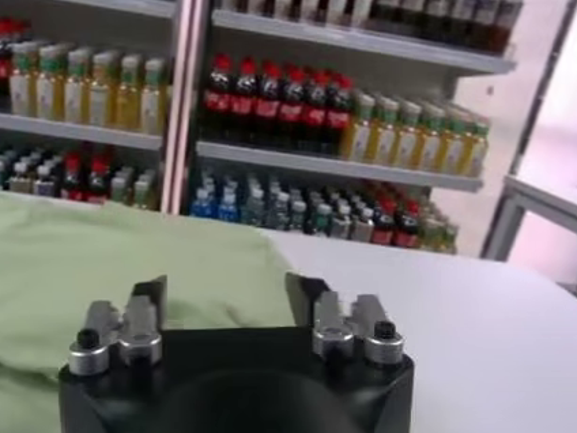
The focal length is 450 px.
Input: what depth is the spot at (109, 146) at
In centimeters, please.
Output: 145.5 cm
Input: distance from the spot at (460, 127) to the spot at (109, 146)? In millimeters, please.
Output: 1122 mm
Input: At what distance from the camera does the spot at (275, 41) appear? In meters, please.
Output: 1.516 m
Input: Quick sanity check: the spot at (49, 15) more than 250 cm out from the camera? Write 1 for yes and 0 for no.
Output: 0
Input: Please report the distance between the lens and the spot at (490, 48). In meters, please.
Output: 1.418 m
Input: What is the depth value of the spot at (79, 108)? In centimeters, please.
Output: 122.2 cm
